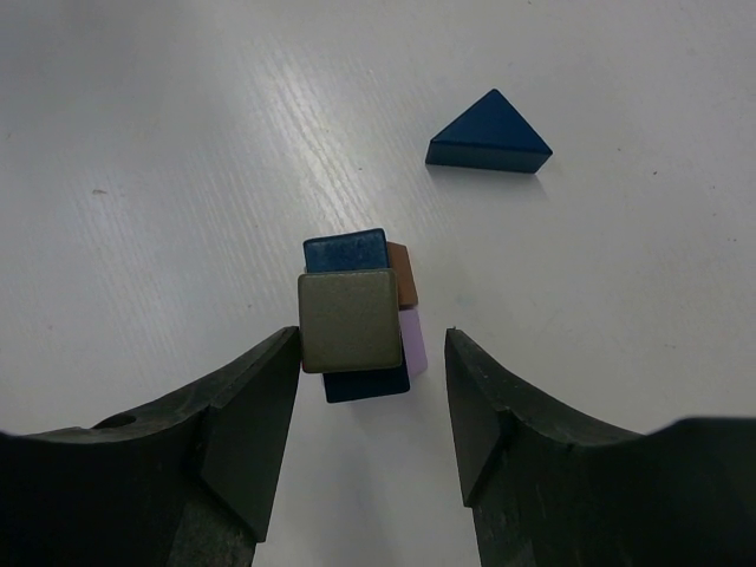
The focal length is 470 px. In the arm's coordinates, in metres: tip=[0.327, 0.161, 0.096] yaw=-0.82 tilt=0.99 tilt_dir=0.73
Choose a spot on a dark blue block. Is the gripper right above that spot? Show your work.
Dark blue block: at (489, 138)
Going straight down, the gripper lands at: (370, 339)
Error right in the picture ≈ 0.052 m
Error up in the picture ≈ 0.090 m
Picture right, in the arm's axes = (cos(yaw), sin(yaw)) = (cos(-0.82), sin(-0.82)) = (0.682, -0.731)
Picture up, in the arm's axes = (-sin(yaw), cos(yaw)) = (0.731, 0.682)
Move = error right × picture right + error up × picture up = 0.052 × (0.682, -0.731) + 0.090 × (0.731, 0.682) = (0.101, 0.023) m
Target = tip + move = (0.327, 0.161) + (0.101, 0.023) = (0.428, 0.184) m
Distance to move = √(0.101² + 0.023²) = 0.104 m
Lined up (within 0.02 m)? 0.104 ≥ 0.02, so no
